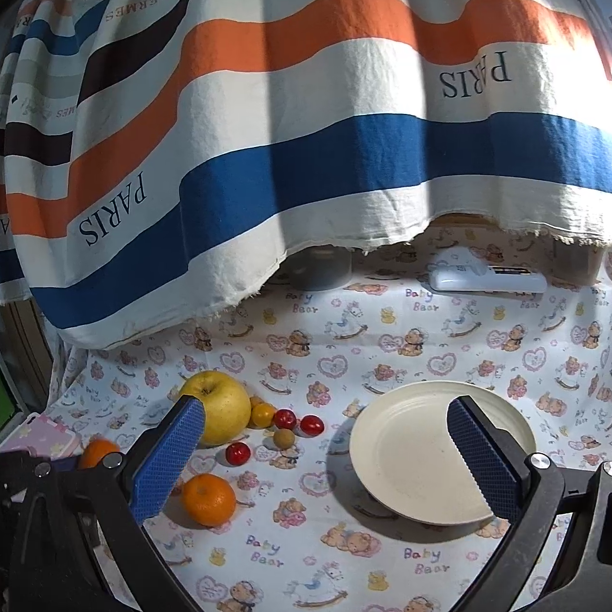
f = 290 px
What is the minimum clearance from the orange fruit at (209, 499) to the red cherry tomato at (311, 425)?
approximately 110 millimetres
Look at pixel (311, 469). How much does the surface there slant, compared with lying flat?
approximately 0°
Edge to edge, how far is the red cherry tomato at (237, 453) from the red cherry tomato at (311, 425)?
approximately 64 millimetres
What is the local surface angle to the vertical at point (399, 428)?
approximately 85°
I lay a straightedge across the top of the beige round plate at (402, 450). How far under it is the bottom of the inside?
approximately 20 millimetres
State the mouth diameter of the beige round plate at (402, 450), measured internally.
approximately 179 millimetres
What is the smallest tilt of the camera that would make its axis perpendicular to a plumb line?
approximately 21°
